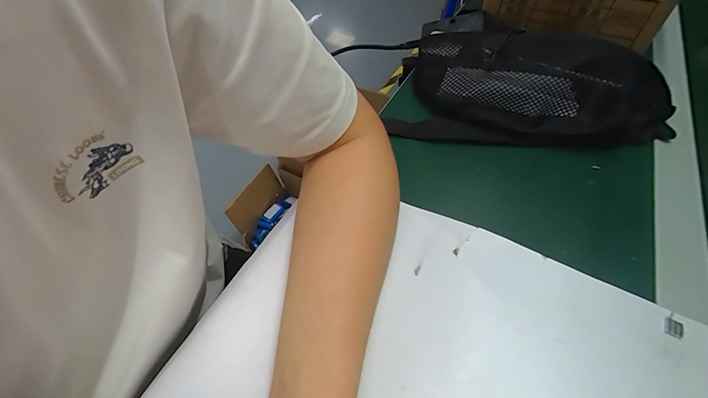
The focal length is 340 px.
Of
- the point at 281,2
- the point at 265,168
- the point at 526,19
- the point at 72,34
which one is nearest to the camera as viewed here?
the point at 72,34

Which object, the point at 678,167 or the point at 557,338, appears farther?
the point at 678,167

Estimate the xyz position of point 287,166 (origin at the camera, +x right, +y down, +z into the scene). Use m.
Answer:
(-0.194, -0.096, 1.011)

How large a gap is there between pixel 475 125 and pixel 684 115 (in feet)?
0.686

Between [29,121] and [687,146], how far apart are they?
52.7 centimetres

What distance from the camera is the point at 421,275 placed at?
0.980 feet

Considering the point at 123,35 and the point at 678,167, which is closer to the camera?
the point at 123,35

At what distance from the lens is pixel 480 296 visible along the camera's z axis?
0.276m

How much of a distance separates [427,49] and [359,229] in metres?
0.307

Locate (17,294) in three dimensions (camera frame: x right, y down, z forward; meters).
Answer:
(-0.174, 0.050, 0.178)

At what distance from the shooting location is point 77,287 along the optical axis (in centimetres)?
20.9

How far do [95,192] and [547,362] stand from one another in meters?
0.320

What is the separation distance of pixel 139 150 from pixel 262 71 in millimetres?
87

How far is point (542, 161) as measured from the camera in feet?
1.190

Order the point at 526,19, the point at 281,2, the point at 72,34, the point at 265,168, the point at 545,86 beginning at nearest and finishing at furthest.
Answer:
the point at 72,34, the point at 281,2, the point at 545,86, the point at 526,19, the point at 265,168

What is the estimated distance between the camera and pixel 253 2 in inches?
7.94

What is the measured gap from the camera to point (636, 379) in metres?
0.232

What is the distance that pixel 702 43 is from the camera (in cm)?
51.2

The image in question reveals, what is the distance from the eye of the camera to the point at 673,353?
238mm

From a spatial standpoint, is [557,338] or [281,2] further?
[557,338]

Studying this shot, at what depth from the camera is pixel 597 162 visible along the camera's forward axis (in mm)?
346

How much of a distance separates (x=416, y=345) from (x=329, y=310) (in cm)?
12.0

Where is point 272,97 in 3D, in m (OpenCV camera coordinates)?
(-0.053, -0.067, 0.225)
